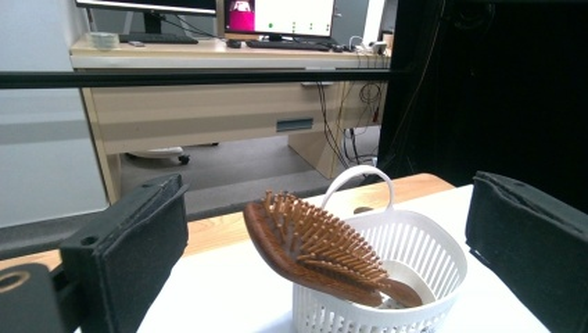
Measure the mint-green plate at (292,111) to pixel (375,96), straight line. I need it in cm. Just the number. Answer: not in this picture
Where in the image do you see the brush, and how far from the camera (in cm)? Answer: (312,250), 19.3 centimetres
